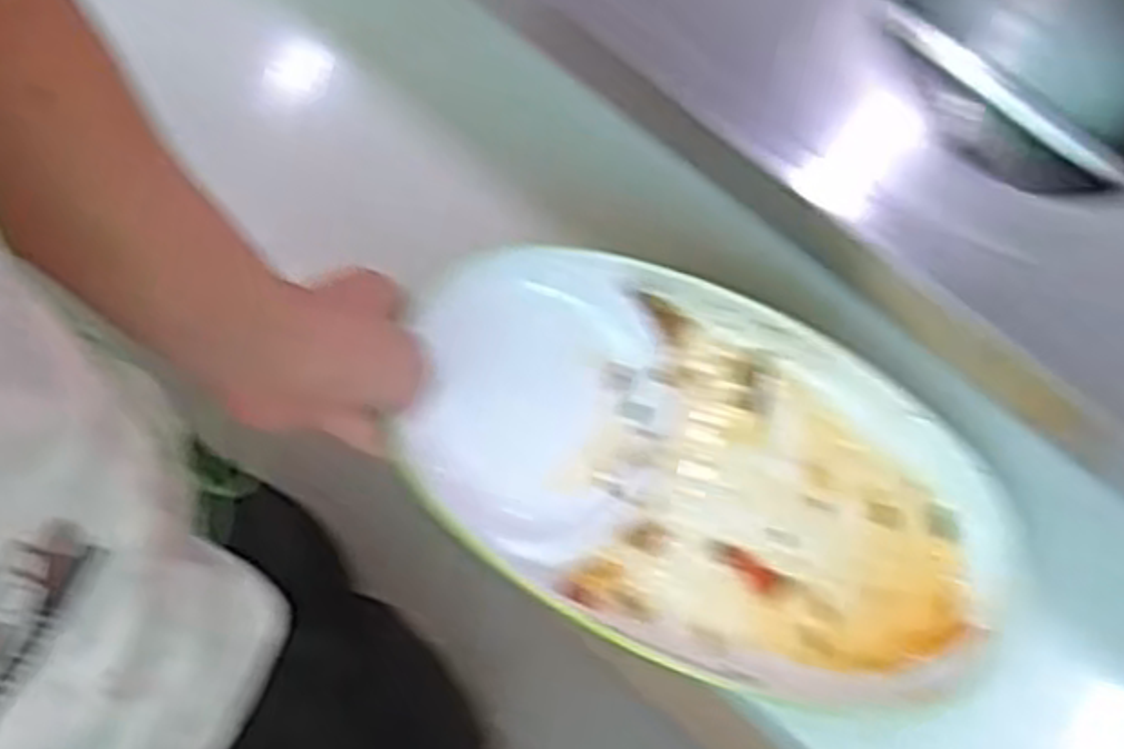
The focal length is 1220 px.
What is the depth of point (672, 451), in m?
0.644
